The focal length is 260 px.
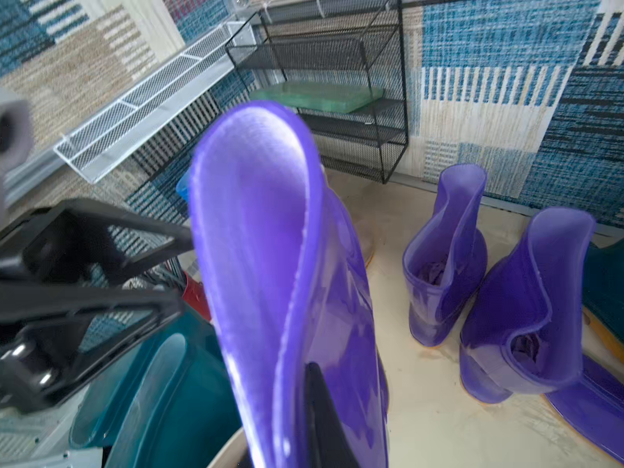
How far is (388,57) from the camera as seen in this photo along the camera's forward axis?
0.523 metres

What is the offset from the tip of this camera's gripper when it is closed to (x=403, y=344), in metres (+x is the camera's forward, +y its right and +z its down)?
(0.390, 0.168, 0.136)

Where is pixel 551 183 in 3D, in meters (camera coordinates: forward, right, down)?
(0.533, 0.460, -0.091)

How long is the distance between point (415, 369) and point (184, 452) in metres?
0.363

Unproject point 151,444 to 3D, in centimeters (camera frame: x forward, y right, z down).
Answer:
(24.9, -15.6, 19.0)

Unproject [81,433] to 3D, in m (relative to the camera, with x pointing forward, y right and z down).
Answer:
(0.268, -0.247, 0.198)

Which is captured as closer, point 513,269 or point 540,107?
point 513,269

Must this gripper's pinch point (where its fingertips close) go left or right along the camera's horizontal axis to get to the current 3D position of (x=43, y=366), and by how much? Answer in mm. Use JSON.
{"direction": "left", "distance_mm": 119}

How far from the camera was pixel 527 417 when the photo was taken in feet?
1.294

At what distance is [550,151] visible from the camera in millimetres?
495

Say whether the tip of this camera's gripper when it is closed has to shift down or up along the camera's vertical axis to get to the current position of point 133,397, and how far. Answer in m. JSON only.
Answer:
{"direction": "down", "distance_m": 0.128}

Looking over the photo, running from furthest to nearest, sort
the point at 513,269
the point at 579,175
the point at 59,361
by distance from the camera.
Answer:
the point at 579,175 → the point at 513,269 → the point at 59,361

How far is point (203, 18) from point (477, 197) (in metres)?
0.666

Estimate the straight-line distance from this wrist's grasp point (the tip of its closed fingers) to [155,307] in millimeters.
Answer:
89

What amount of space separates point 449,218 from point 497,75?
1.046 ft

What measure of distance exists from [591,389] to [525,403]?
84 mm

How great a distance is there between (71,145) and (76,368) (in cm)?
49.3

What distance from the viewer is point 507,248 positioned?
53.2 cm

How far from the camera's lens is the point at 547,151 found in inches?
19.62

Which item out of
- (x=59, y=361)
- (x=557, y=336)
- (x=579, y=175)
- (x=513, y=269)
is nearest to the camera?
(x=59, y=361)

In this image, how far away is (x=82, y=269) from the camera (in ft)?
0.577

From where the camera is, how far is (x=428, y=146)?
62.5 cm

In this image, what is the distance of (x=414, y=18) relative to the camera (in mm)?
458

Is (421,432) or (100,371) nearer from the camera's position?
(100,371)

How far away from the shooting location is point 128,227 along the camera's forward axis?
0.583 ft

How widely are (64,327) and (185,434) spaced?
0.744ft

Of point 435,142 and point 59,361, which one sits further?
point 435,142
